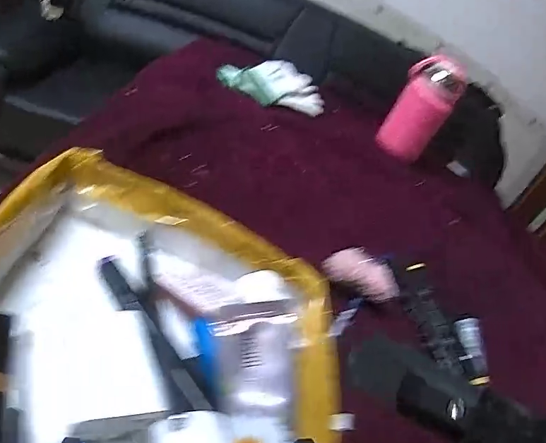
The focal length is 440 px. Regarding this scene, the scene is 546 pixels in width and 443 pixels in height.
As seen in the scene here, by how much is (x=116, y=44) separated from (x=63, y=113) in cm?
45.5

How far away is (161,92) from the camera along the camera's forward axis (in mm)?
479

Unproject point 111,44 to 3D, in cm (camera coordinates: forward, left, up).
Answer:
(137.1, 52.0, 65.3)

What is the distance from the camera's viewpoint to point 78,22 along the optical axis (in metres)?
1.339

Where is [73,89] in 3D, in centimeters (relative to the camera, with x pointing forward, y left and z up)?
(117.7, 56.6, 42.6)

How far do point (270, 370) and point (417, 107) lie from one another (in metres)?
0.597

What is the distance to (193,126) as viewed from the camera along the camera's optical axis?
450 mm

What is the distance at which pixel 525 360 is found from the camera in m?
0.454

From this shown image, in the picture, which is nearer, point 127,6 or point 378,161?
point 378,161

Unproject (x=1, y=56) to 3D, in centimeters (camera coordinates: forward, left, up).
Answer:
(99.4, 70.9, 51.9)

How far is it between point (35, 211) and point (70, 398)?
0.109 metres

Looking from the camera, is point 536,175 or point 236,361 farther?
point 536,175

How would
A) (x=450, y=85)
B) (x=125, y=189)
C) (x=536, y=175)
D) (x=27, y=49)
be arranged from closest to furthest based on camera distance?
(x=125, y=189)
(x=450, y=85)
(x=27, y=49)
(x=536, y=175)

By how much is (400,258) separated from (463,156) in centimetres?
144.1

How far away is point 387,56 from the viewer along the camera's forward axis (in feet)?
5.159

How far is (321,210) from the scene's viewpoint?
0.444 m

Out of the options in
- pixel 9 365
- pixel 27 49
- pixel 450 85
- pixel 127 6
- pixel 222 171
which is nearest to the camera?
pixel 9 365

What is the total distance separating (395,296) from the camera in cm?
39.2

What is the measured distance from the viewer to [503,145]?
1.749m

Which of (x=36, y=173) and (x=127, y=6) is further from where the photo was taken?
(x=127, y=6)

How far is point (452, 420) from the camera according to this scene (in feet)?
0.339

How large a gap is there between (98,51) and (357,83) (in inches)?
36.69

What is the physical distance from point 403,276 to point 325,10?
4.723 ft
